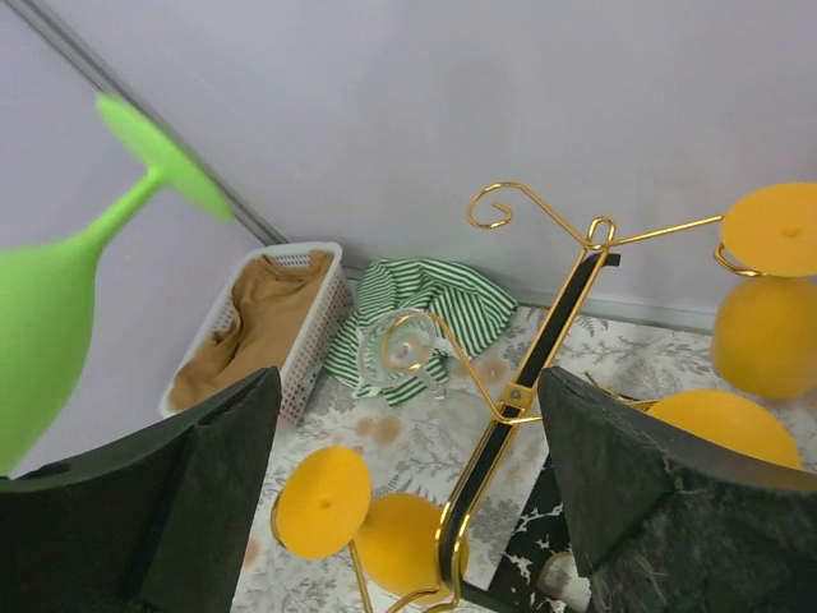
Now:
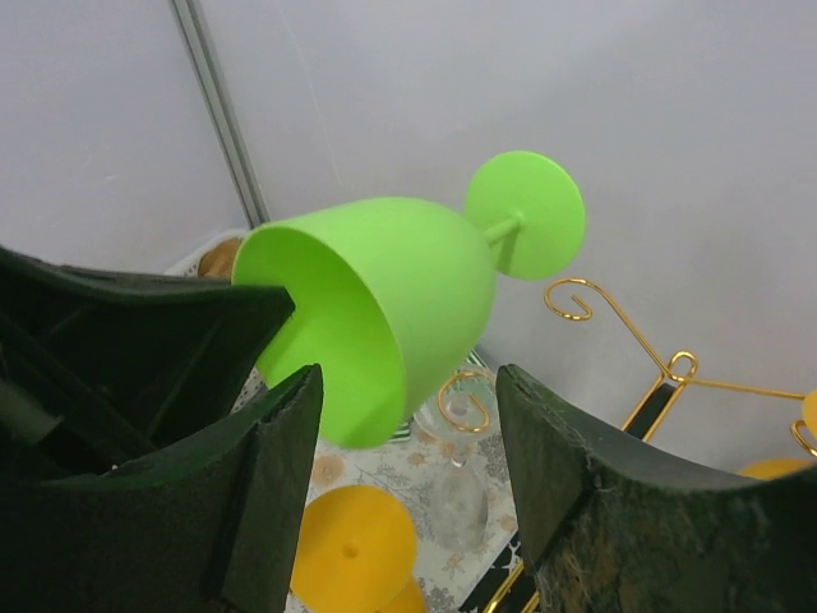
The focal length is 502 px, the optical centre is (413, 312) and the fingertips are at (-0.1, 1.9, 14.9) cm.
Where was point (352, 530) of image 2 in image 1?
[325, 486]
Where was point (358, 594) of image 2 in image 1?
[332, 535]
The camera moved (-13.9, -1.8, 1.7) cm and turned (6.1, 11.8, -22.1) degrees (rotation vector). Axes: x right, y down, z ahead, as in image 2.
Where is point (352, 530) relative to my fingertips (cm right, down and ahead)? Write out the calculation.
Same point in image 1: (325, 486)
Lens distortion: small
Corrected for the turn = (325, 486) rotated by (-6.1, -11.8, 22.1) degrees = (130, 490)
Parallax in x = 130 − 352 = -222 px
Pixels from centre = 130 − 413 = -283 px
Depth = (focal length × move right − pixels from centre × move ahead) ÷ parallax = (502 × (-13.9) − (-283) × 1.7) ÷ (-222) = (-6977.8 − (-481.1)) ÷ (-222) = -6496.7 ÷ (-222) = 29.3 cm
Right of the camera = (x − centre x) × depth ÷ focal length = (352 − 413) × 29.3 ÷ 502 = -3.6 cm
Down from the camera = (y − centre y) × depth ÷ focal length = (530 − 312) × 29.3 ÷ 502 = 12.7 cm
Offset = (right, down, depth) − fingertips = (-3.6, 12.7, 29.3) − (-0.1, 1.9, 14.9) = (-3.5, 10.8, 14.4) cm
Between the fingers? no
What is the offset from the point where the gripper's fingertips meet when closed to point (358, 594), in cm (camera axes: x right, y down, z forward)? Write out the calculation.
Same point in image 1: (332, 535)
Lens distortion: small
Corrected for the turn = (332, 535) rotated by (-6.1, -11.8, 22.1) degrees = (113, 546)
Parallax in x = 113 − 358 = -245 px
Pixels from centre = 113 − 413 = -300 px
Depth = (focal length × move right − pixels from centre × move ahead) ÷ parallax = (502 × (-13.9) − (-300) × 1.7) ÷ (-245) = (-6977.8 − (-510)) ÷ (-245) = -6467.8 ÷ (-245) = 26.4 cm
Right of the camera ≈ -2.9 cm
Down from the camera ≈ 15.0 cm
Offset = (right, down, depth) − fingertips = (-2.9, 15.0, 26.4) − (-0.1, 1.9, 14.9) = (-2.8, 13.1, 11.5) cm
Between the fingers? no
